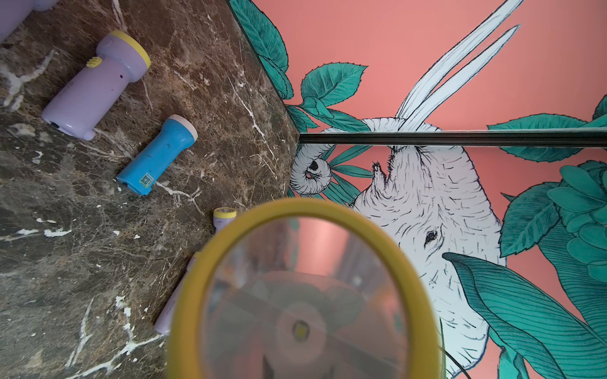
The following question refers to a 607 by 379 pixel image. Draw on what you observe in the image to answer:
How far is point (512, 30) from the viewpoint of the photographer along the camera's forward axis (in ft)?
1.416

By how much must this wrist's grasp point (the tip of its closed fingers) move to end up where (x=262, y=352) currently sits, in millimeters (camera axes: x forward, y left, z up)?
(-26, 12, -1)

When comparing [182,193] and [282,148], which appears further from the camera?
[282,148]

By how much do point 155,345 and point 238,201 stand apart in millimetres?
285

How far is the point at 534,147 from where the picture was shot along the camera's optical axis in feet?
2.150

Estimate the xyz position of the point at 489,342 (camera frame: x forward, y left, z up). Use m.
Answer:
(0.534, -0.481, -0.374)

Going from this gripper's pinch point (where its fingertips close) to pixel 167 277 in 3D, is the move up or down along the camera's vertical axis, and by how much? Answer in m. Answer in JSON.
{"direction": "down", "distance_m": 0.096}

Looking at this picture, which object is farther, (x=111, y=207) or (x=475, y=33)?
(x=475, y=33)

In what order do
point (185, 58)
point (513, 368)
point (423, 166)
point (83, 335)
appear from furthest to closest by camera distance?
1. point (423, 166)
2. point (513, 368)
3. point (185, 58)
4. point (83, 335)

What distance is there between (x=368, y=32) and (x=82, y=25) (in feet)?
1.639

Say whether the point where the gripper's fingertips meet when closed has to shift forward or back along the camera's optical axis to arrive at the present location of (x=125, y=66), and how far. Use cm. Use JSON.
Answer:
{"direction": "forward", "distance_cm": 15.0}

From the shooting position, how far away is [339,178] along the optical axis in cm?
82.9

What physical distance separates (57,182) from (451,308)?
830 mm

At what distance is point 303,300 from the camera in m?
0.070

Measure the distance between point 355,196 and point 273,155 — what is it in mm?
336

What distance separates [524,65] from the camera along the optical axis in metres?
0.487

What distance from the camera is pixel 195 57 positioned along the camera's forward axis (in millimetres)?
380

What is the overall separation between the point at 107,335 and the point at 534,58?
3.004 feet

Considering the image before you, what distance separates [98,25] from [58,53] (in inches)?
2.28

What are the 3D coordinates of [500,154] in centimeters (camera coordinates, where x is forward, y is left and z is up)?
(67.9, -64.6, 8.9)

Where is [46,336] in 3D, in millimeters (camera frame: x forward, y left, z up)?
(230, 272, -155)

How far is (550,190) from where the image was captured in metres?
0.603

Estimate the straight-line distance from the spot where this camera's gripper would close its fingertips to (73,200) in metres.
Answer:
0.297

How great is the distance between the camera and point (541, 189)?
0.611 metres

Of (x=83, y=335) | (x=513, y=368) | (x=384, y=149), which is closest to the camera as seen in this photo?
(x=83, y=335)

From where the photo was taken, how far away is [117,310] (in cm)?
29.2
